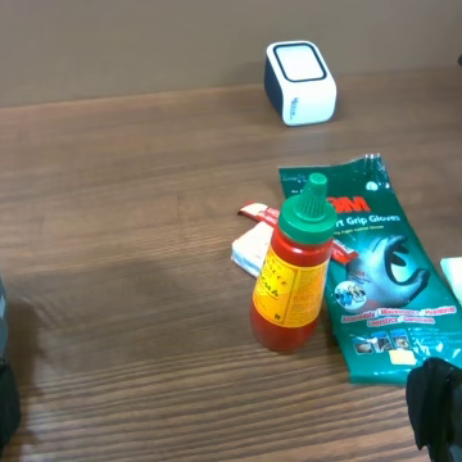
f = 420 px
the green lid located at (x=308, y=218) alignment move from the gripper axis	Right: 61 millimeters / down: 46 millimeters.
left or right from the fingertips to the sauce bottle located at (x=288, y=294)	Right.
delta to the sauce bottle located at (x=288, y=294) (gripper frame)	Right: 53 millimeters / down: 115 millimeters / forward: 201 millimeters.
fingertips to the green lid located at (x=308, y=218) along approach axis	191 millimeters.
